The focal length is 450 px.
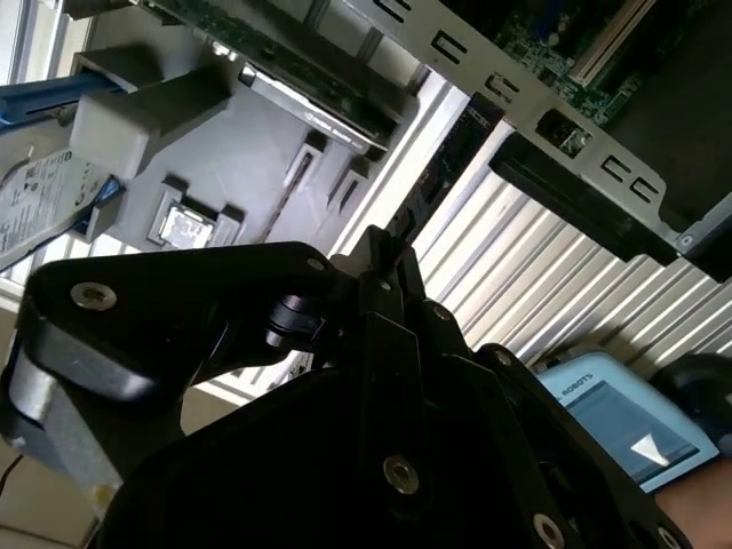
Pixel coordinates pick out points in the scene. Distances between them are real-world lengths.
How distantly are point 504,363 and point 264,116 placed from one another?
0.865ft

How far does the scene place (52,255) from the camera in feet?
1.25

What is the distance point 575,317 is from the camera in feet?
1.33

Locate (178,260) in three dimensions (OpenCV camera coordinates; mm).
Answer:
(-36, -3, 88)

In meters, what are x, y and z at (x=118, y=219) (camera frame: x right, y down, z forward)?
(-0.196, -0.043, 0.357)

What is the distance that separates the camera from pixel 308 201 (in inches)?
13.69

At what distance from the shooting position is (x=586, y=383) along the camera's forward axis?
1.296 ft

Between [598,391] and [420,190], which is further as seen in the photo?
[598,391]

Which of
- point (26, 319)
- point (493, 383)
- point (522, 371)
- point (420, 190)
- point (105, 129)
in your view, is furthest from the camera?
point (105, 129)

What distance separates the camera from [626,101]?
0.30 m

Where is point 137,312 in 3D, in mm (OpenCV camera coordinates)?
(-37, 6, 73)

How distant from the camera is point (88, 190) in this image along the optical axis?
12.03 inches

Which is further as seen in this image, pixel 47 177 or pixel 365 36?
pixel 365 36

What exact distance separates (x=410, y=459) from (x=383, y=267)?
0.232 feet

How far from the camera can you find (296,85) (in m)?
0.24

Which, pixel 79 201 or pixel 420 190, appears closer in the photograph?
pixel 420 190

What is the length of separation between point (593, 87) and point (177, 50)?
0.27 metres

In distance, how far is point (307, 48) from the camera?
296mm

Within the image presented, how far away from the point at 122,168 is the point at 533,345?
1.197ft

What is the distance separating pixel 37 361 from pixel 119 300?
14 millimetres

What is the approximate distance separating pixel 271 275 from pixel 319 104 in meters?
0.17

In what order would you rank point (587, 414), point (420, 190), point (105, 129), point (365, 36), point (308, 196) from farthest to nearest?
point (587, 414)
point (308, 196)
point (365, 36)
point (105, 129)
point (420, 190)

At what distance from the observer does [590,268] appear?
378 millimetres
